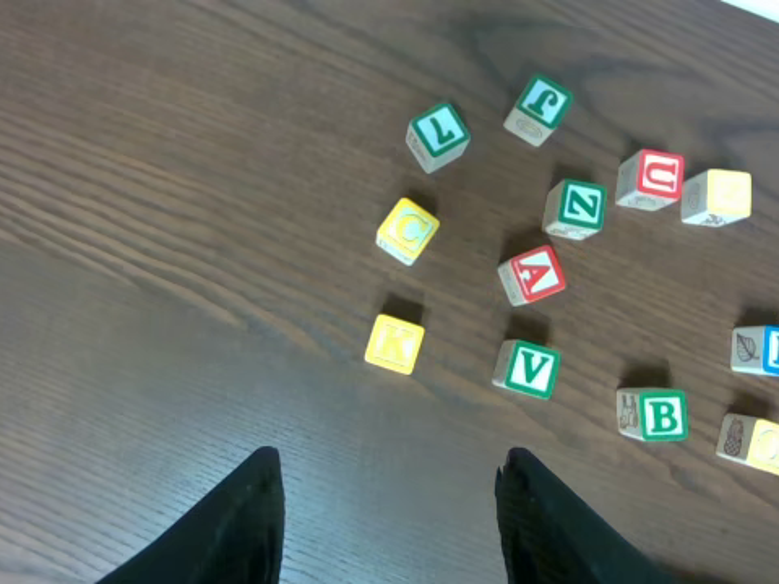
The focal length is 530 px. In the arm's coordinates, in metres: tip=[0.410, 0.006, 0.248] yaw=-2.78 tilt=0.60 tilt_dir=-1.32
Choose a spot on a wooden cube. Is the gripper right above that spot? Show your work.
Wooden cube: at (757, 440)
Where the gripper would land: (354, 396)
Gap right in the image ≈ 0.251 m
Gap up in the image ≈ -0.024 m
Image right, in the arm's axes = (cos(yaw), sin(yaw)) = (cos(-2.78), sin(-2.78)) = (-0.935, -0.354)
Image up, in the arm's axes = (-sin(yaw), cos(yaw)) = (0.354, -0.935)
Move = gap right × image right + gap up × image up = 0.251 × (-0.935, -0.354) + (-0.024) × (0.354, -0.935) = (-0.243, -0.066) m
Goal = tip + move = (0.410, 0.006) + (-0.243, -0.066) = (0.167, -0.060) m
Distance to move = √((-0.243)² + (-0.066)²) = 0.252 m
Lined up (within 0.02 m)? 0.252 ≥ 0.02, so no
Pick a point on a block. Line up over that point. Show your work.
Block: at (542, 104)
Where the gripper would land: (354, 396)
Gap right in the image ≈ 0.118 m
Gap up in the image ≈ 0.191 m
Image right, in the arm's axes = (cos(yaw), sin(yaw)) = (cos(-2.78), sin(-2.78)) = (-0.935, -0.354)
Image up, in the arm's axes = (-sin(yaw), cos(yaw)) = (0.354, -0.935)
Move = gap right × image right + gap up × image up = 0.118 × (-0.935, -0.354) + 0.191 × (0.354, -0.935) = (-0.043, -0.220) m
Goal = tip + move = (0.410, 0.006) + (-0.043, -0.220) = (0.367, -0.214) m
Distance to move = √((-0.043)² + (-0.220)²) = 0.224 m
Lined up already (within 0.02 m)? 0.224 ≥ 0.02, so no
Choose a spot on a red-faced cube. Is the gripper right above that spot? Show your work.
Red-faced cube: at (529, 274)
Where the gripper would land: (354, 396)
Gap right in the image ≈ 0.108 m
Gap up in the image ≈ 0.078 m
Image right, in the arm's axes = (cos(yaw), sin(yaw)) = (cos(-2.78), sin(-2.78)) = (-0.935, -0.354)
Image up, in the arm's axes = (-sin(yaw), cos(yaw)) = (0.354, -0.935)
Move = gap right × image right + gap up × image up = 0.108 × (-0.935, -0.354) + 0.078 × (0.354, -0.935) = (-0.073, -0.111) m
Goal = tip + move = (0.410, 0.006) + (-0.073, -0.111) = (0.337, -0.105) m
Distance to move = √((-0.073)² + (-0.111)²) = 0.133 m
Lined up (within 0.02 m)? 0.133 ≥ 0.02, so no
